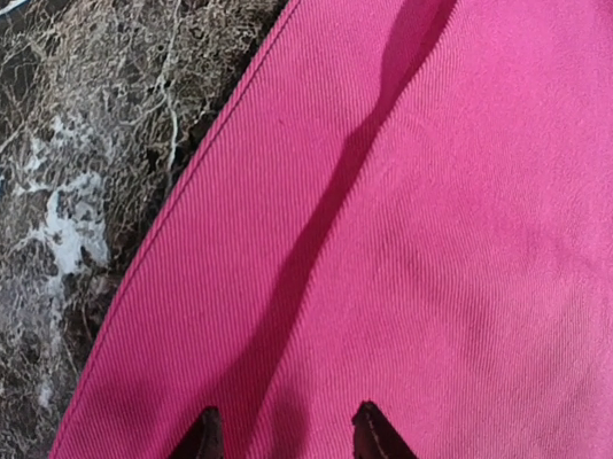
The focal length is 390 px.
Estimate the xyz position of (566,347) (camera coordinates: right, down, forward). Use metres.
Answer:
(0.118, 0.054, 0.146)

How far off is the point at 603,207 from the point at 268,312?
16.2cm

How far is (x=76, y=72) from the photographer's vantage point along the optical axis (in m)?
0.110

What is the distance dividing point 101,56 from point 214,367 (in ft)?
0.361

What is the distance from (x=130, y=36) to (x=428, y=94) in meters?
0.110

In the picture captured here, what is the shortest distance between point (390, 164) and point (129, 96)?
0.090 m

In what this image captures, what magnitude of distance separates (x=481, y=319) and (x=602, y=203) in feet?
0.298

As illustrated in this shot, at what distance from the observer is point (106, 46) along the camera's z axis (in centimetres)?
11.3

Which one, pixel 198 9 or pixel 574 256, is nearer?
pixel 198 9

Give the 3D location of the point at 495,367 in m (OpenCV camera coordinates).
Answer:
(0.074, 0.054, 0.136)

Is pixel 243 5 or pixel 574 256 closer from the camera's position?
pixel 243 5

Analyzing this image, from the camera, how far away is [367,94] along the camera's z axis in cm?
13.1

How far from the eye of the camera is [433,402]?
0.129 m

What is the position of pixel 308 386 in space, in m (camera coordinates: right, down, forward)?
(0.001, 0.050, 0.120)

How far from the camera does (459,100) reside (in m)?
0.138

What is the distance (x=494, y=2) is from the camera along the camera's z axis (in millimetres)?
147

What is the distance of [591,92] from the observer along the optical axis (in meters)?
0.156

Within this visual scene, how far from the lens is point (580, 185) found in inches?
5.85

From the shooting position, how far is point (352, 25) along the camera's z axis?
13.0 cm

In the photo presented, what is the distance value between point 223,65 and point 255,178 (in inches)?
1.60
